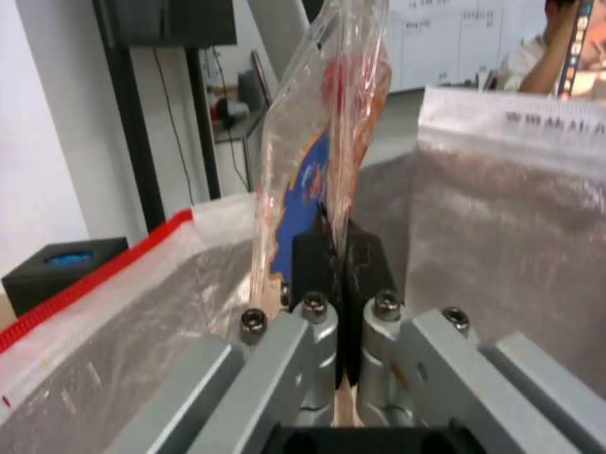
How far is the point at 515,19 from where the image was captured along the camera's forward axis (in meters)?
2.527

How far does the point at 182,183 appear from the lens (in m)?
1.291

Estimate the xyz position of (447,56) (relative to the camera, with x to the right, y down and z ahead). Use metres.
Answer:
(1.210, -1.076, 2.543)

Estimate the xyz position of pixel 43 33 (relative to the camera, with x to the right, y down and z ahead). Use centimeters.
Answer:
(-55.4, -31.3, 65.3)

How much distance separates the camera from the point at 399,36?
245.6 cm

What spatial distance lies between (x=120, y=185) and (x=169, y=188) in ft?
0.906

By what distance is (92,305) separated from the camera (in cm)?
17.9

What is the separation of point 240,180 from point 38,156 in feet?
4.612

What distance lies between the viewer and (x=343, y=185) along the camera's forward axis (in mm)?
134

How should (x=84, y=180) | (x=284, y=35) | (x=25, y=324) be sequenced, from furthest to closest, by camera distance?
(x=284, y=35)
(x=84, y=180)
(x=25, y=324)

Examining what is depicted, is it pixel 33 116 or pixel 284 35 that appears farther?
pixel 284 35

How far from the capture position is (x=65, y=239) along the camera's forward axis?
780 millimetres

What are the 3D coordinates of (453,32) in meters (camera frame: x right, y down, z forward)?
(1.235, -1.205, 2.496)

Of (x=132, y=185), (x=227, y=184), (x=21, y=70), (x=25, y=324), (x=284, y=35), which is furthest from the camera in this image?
(x=227, y=184)

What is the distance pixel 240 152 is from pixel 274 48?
0.633m

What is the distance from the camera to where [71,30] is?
2.355ft

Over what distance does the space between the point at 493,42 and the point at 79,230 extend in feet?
10.019

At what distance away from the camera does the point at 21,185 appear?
73.1 centimetres

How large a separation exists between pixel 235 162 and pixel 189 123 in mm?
706

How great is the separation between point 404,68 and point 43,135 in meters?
2.472

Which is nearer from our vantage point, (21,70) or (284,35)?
(21,70)

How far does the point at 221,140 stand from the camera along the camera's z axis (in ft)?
6.585

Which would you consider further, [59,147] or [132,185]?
[132,185]
